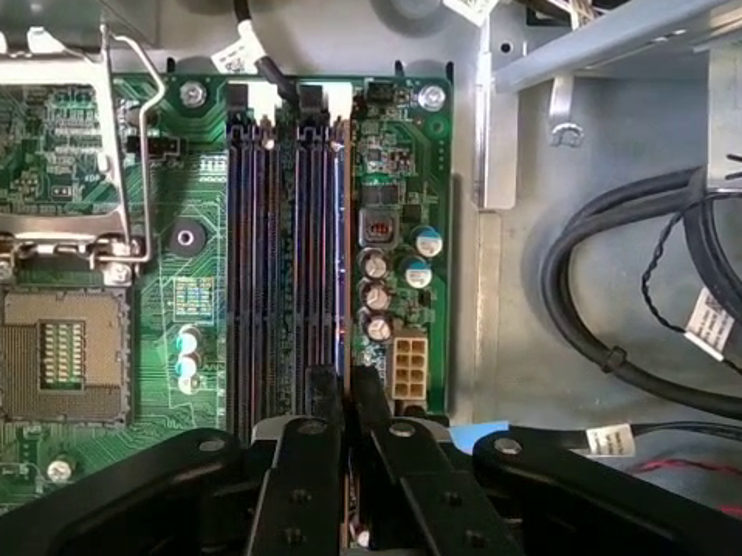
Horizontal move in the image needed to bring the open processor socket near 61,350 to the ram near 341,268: right.
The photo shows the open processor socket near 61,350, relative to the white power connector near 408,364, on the left.
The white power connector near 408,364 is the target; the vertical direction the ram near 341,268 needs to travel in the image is down.
